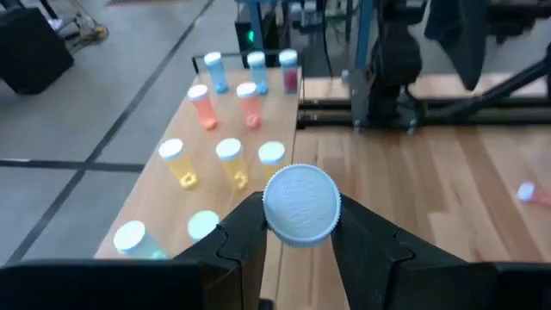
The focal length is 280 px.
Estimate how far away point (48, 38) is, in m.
2.54
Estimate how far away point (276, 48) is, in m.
2.18
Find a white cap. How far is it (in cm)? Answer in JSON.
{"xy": [300, 205], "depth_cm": 9.1}
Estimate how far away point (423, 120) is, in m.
0.54
